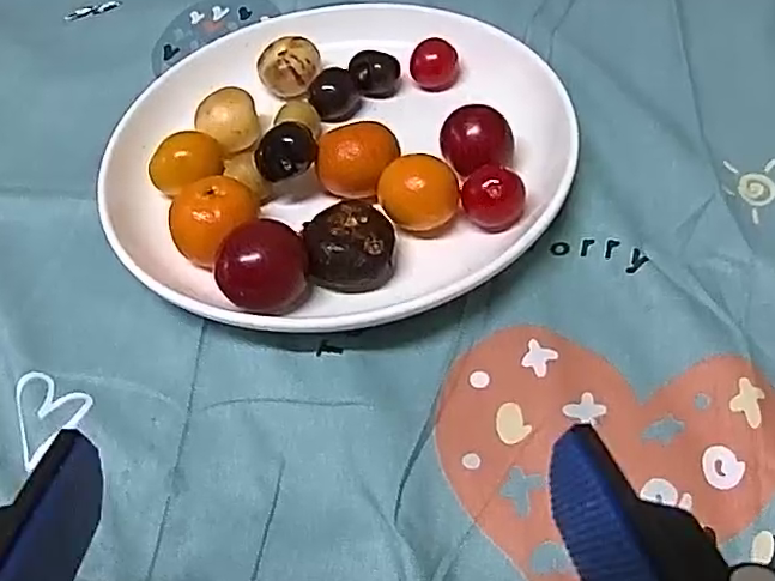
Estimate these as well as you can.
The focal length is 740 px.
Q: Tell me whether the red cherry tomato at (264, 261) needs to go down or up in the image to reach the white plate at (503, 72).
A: Up.
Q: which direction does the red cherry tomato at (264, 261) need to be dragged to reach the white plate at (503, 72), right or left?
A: Right.
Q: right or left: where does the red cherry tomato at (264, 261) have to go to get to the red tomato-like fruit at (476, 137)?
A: Right.
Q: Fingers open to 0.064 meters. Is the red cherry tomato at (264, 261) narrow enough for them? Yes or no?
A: Yes.
